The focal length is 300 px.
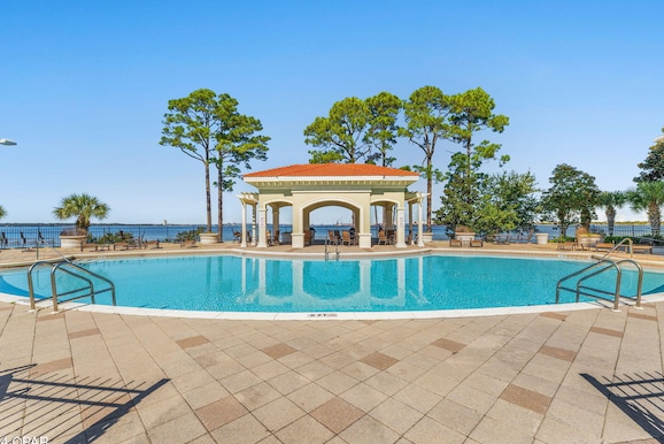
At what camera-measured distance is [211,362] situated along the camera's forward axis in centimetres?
363

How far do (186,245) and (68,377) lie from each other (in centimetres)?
1799

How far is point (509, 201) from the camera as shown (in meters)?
23.5

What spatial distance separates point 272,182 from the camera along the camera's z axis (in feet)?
61.3

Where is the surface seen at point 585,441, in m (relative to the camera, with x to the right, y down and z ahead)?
(1.92, 1.66, 2.28)

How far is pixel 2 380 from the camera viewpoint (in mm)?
3223

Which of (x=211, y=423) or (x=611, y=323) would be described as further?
(x=611, y=323)

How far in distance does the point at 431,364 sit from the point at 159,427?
282 centimetres

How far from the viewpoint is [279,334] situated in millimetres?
4584

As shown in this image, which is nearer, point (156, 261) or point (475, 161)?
point (156, 261)

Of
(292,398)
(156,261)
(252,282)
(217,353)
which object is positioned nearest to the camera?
(292,398)

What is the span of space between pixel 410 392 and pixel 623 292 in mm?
9660

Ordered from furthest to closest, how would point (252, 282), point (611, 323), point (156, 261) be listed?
1. point (156, 261)
2. point (252, 282)
3. point (611, 323)

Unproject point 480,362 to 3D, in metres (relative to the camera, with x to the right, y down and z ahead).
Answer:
(1.79, 1.69, 3.60)

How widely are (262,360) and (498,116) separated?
85.9 feet

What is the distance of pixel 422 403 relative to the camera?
279 cm

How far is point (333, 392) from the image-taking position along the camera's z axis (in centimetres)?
298

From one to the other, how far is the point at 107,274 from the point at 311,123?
2087 cm

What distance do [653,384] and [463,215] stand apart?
2029 centimetres

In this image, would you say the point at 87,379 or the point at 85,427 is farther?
the point at 87,379

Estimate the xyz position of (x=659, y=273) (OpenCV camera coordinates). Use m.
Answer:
(12.68, 1.96, 11.54)

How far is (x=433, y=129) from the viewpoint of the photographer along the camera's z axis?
24.0m

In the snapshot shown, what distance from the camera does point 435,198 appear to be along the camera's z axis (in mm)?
24138
